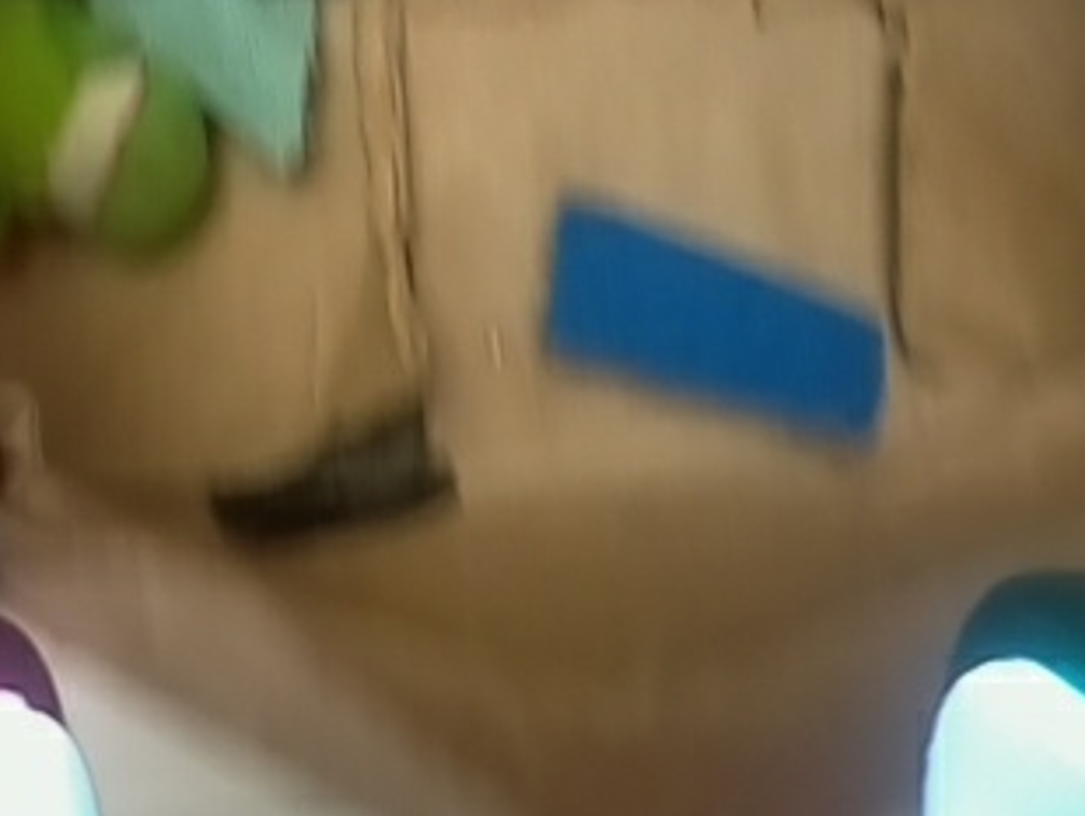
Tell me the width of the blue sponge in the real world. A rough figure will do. 3 cm.
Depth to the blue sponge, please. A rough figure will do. 24 cm.
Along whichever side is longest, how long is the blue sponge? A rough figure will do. 7 cm.
